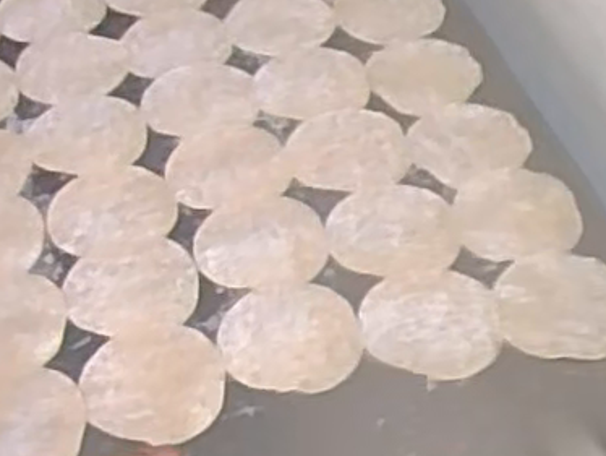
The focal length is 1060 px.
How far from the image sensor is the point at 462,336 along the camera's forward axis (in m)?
0.656

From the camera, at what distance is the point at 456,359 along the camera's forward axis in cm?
64.5

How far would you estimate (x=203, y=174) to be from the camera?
29.79 inches

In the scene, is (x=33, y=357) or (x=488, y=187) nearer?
(x=33, y=357)

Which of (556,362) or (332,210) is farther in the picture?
(332,210)

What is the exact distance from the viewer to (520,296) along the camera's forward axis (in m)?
0.673

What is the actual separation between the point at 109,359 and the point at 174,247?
0.099 metres

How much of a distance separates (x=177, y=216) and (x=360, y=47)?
21.9 centimetres

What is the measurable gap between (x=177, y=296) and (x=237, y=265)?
0.149 ft

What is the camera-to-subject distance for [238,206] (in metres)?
0.733

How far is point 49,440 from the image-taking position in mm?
615

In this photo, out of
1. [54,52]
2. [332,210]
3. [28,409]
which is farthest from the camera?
[54,52]

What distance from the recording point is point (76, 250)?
715 millimetres

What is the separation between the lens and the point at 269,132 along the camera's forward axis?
2.566 feet

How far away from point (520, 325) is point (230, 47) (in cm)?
33.7

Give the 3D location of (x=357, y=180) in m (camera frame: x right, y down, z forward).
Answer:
(0.038, -0.033, 0.747)

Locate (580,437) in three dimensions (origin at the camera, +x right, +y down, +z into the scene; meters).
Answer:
(0.161, 0.121, 0.612)

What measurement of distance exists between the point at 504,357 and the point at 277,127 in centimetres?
25.1

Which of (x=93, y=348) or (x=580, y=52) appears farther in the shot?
(x=580, y=52)

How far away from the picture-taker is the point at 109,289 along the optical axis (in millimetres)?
690

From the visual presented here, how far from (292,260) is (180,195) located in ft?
0.334

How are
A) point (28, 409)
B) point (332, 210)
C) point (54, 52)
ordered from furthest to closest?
point (54, 52), point (332, 210), point (28, 409)

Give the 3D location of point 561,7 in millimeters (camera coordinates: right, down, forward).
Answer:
(192, -163, 803)
